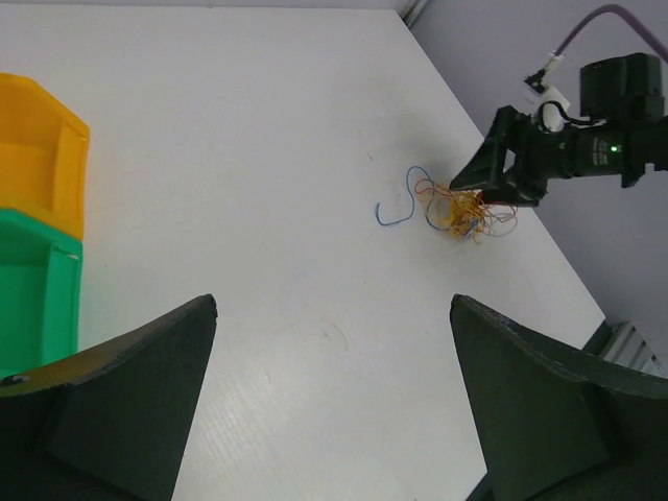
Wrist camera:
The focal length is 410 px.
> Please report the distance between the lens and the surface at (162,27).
About 0.509 m.
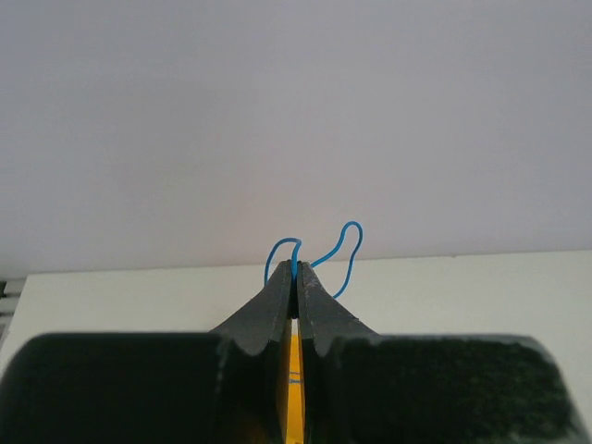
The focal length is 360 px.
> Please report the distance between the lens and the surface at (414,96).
About 0.354 m.
